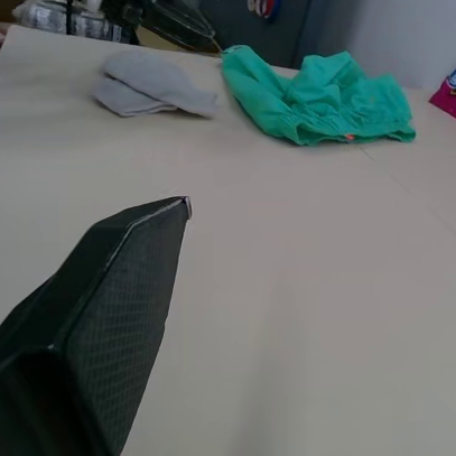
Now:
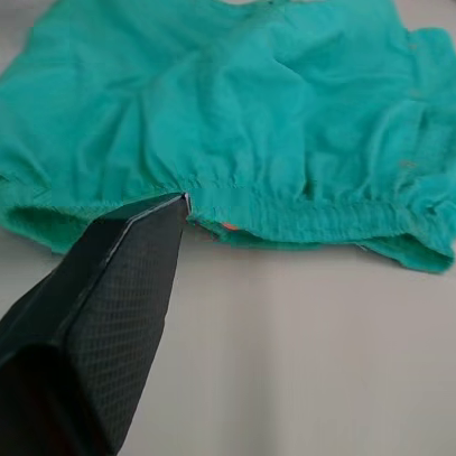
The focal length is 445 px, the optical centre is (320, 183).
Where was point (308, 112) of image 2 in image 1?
moved
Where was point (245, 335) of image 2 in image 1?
out of view
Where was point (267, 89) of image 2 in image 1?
moved
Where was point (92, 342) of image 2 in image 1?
on the gripper
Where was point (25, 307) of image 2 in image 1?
on the gripper
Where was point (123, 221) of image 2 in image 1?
on the gripper
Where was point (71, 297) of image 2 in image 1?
on the gripper
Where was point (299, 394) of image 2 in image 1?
out of view
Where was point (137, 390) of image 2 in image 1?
on the gripper
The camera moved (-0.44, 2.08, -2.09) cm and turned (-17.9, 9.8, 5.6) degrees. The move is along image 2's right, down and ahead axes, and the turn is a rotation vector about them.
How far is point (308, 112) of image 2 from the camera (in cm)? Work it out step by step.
Match in image 1: it moved, so can't triangulate
Depth by eye ~ 27.6 cm
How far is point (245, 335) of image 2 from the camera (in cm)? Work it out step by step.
Match in image 1: out of view, so can't triangulate
Depth by eye ~ 18.9 cm
